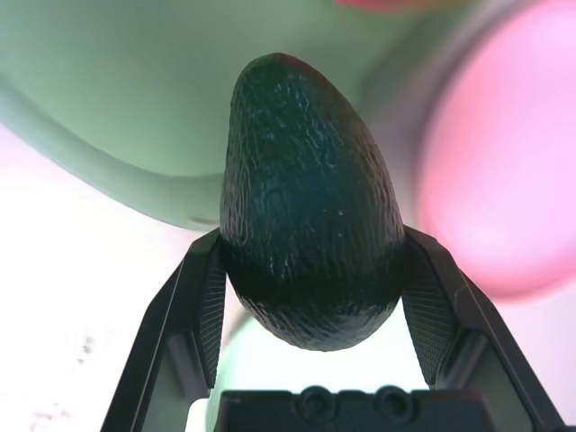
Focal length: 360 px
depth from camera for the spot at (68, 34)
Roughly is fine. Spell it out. one hundred sixty-three millimetres
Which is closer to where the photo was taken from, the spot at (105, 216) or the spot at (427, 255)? the spot at (427, 255)
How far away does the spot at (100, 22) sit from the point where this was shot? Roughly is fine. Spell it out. one hundred sixty-four millimetres
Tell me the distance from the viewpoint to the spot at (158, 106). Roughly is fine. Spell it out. one hundred eighty-one millimetres
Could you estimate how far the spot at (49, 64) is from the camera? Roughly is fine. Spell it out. one hundred sixty-five millimetres
